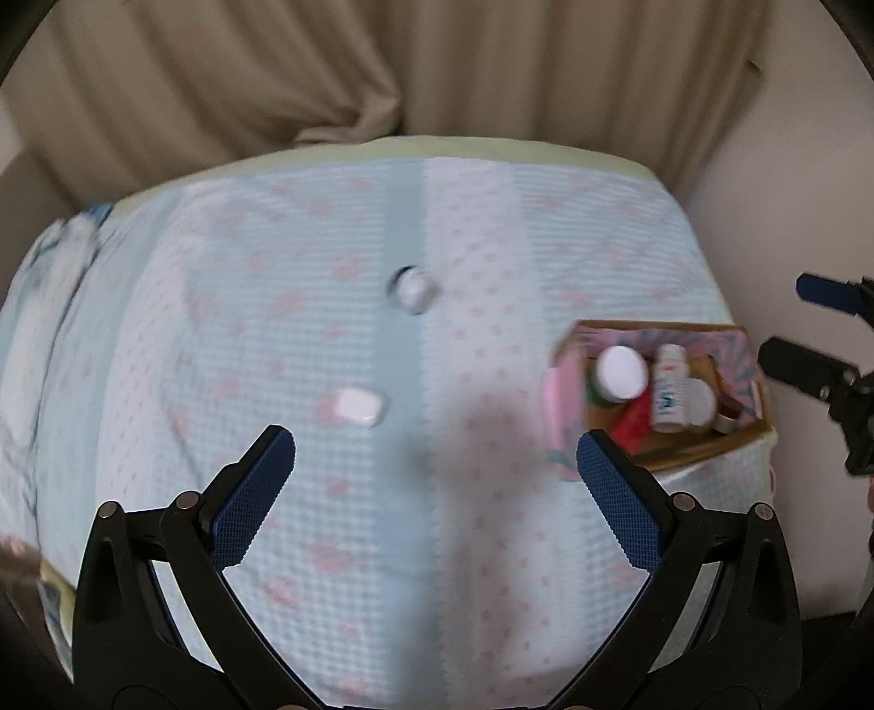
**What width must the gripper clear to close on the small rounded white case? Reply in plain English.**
Close to 5.0 cm.

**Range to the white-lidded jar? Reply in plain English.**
Maybe 37.7 cm.

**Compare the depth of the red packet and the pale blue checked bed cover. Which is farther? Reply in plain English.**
Looks like the pale blue checked bed cover.

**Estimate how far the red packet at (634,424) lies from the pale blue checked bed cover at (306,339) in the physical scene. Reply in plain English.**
Estimated: 47.3 cm.

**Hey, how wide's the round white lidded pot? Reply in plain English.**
It measures about 7.2 cm.

